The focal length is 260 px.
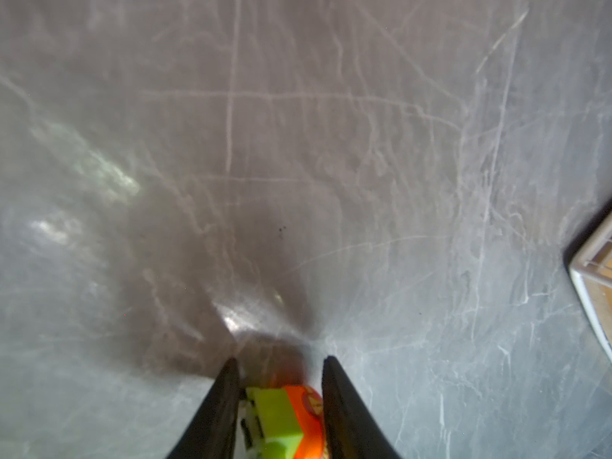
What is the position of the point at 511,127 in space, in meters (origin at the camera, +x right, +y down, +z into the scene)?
(0.076, -0.036, 0.104)

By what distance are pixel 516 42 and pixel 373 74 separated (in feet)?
0.179

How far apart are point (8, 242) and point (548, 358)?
27.5cm

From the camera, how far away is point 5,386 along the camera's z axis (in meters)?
0.067

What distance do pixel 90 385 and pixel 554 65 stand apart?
190mm

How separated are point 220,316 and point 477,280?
0.117 metres

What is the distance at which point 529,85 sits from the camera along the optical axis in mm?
100

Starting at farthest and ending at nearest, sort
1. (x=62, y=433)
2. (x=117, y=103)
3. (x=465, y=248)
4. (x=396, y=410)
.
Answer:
(x=396, y=410)
(x=465, y=248)
(x=62, y=433)
(x=117, y=103)

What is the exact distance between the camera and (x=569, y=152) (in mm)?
121

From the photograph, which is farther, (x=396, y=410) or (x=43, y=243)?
(x=396, y=410)

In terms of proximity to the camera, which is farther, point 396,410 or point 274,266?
point 396,410

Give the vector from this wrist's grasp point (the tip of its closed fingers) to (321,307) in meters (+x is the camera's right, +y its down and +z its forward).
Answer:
(0.015, -0.021, 0.006)

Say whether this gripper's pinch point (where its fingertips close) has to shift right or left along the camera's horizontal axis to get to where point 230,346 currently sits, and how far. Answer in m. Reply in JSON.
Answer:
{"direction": "left", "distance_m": 0.018}

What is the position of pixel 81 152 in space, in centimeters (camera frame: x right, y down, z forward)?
(-5.4, -1.7, 5.6)

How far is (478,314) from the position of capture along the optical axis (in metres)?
0.139

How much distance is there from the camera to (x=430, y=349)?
13.5 cm

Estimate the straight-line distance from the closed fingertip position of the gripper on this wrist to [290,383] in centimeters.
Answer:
1.8

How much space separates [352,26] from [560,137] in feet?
0.341

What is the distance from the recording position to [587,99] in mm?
113

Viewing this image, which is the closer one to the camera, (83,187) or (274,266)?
(83,187)

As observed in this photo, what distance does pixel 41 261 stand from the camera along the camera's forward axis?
60mm

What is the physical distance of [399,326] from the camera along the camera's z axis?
4.74 inches

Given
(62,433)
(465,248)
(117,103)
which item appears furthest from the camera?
(465,248)

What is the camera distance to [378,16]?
0.072 m

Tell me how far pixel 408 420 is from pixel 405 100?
0.156 meters

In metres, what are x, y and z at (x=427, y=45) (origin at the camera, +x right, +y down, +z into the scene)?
(0.036, -0.052, 0.080)

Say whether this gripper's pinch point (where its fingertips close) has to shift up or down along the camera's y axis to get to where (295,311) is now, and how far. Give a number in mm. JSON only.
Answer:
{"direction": "up", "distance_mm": 21}
